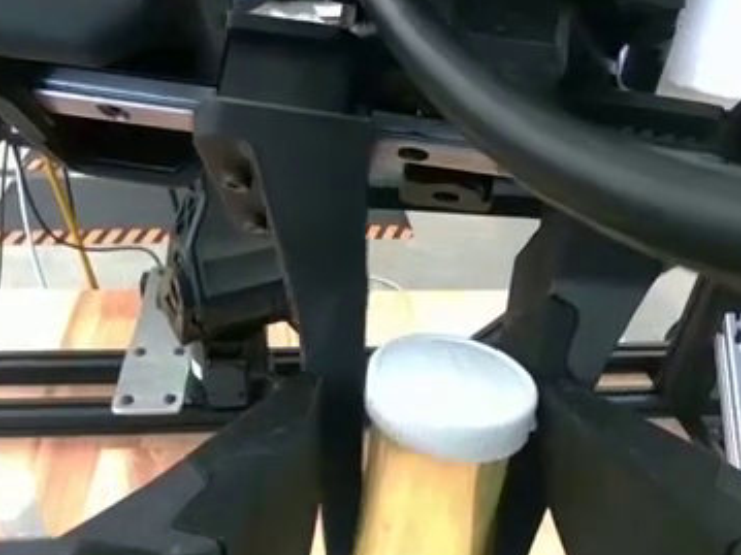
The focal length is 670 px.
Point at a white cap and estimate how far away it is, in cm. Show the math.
Pixel: (450, 393)
Endpoints: (365, 385), (532, 409)
Apparent size = sqrt((532 - 365)^2 + (409 - 385)^2) = 169 px
Actual size ≈ 2.4 cm
Distance from the camera = focal length * actual size / apparent size = 670 * 2.4 / 169 = 9.5 cm
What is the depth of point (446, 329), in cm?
61.4
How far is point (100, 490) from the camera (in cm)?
44.3
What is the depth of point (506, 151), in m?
0.066
